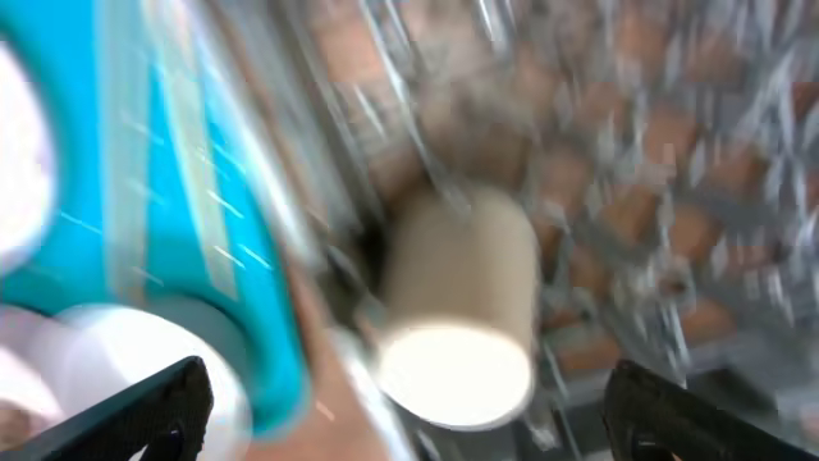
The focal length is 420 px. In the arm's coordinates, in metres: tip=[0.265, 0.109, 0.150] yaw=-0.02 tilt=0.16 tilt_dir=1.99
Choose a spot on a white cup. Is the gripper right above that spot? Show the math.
White cup: pixel (462, 319)
Spot straight below the gripper: (421, 255)
Offset right in the picture ≈ 0.015 m
Offset up in the picture ≈ -0.009 m
Picture right, in the arm's axes = (cos(yaw), sin(yaw)) = (cos(-0.02), sin(-0.02)) = (1.000, -0.020)
Picture up, in the arm's axes = (-sin(yaw), cos(yaw)) = (0.020, 1.000)
Move = offset right * picture right + offset up * picture up = 0.015 * (1.000, -0.020) + (-0.009) * (0.020, 1.000) = (0.015, -0.009) m
Goal = tip + move = (0.265, 0.109) + (0.015, -0.009) = (0.280, 0.100) m
Distance to move = sqrt(0.015^2 + (-0.009)^2) = 0.017 m
Lined up (within 0.02 m)? 0.017 < 0.02, so yes
